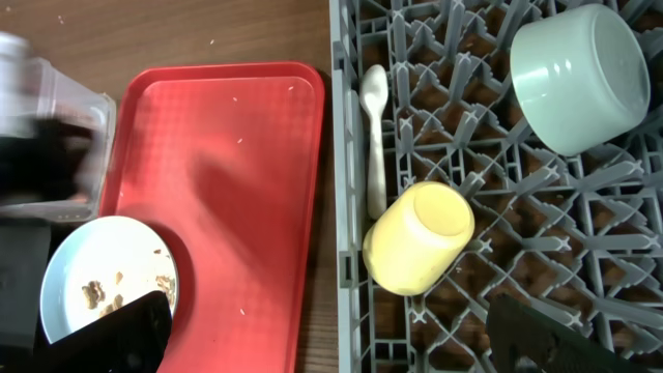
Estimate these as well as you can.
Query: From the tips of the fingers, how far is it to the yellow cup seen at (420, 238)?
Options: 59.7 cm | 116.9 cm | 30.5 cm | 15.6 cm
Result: 15.6 cm
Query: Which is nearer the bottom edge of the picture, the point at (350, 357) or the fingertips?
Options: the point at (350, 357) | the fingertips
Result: the point at (350, 357)
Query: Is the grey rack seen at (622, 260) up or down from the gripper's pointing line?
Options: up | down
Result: down
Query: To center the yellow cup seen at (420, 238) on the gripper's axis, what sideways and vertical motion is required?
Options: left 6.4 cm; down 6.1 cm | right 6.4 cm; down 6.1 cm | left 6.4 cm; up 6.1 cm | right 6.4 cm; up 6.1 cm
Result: right 6.4 cm; down 6.1 cm
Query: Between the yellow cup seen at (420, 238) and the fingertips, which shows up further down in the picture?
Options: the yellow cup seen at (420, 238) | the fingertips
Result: the fingertips
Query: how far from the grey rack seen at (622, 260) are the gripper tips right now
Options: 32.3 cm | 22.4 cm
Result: 32.3 cm
